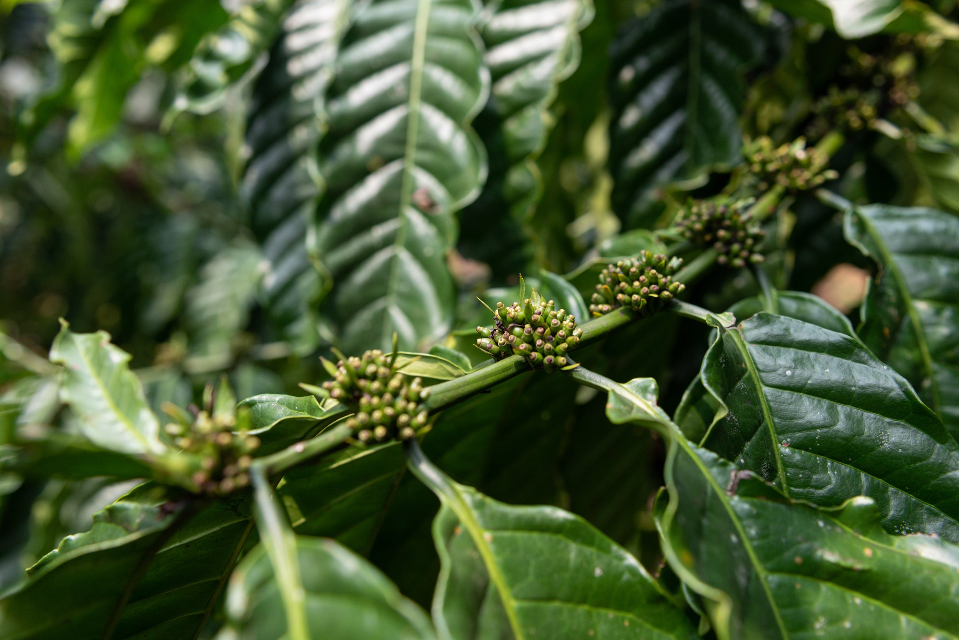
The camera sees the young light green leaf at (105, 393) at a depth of 22.4 cm.
